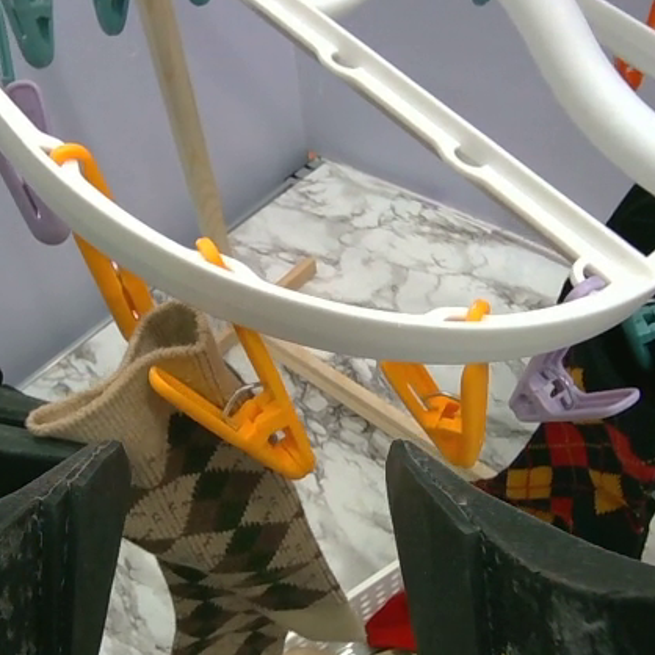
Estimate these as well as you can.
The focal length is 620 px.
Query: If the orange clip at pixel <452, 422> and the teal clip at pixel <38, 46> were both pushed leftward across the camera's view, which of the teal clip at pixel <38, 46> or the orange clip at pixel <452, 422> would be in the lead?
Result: the teal clip
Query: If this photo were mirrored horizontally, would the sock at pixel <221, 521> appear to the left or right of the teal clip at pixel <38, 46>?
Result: left
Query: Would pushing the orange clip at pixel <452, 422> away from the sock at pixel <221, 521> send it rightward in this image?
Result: yes
